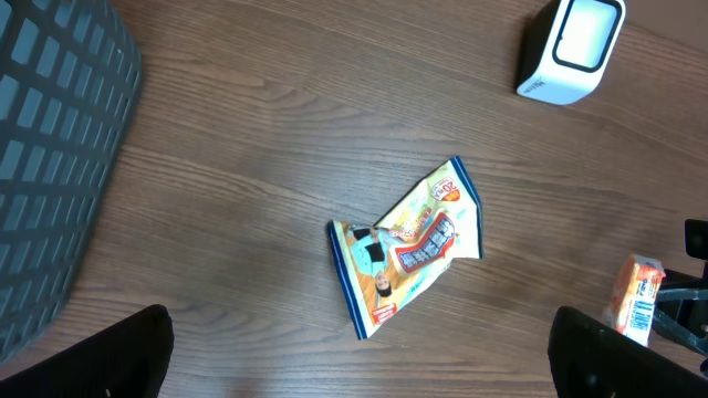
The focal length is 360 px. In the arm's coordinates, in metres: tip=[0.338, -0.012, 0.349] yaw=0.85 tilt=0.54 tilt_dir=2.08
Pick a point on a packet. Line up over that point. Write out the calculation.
Packet: pixel (394, 254)
Spot straight below the gripper: (298, 241)
Gap right in the picture ≈ 0.108 m
Gap up in the picture ≈ -0.012 m
Picture right, in the arm's axes = (cos(yaw), sin(yaw)) = (cos(0.85), sin(0.85)) = (0.660, 0.751)
Picture up, in the arm's axes = (-sin(yaw), cos(yaw)) = (-0.751, 0.660)
Move = gap right × picture right + gap up × picture up = 0.108 × (0.660, 0.751) + (-0.012) × (-0.751, 0.660) = (0.080, 0.073) m
Target = tip + move = (0.338, -0.012) + (0.080, 0.073) = (0.418, 0.061) m
Distance to move = √(0.080² + 0.073²) = 0.108 m
Lined up before moving (within 0.02 m)? 0.108 ≥ 0.02, so no
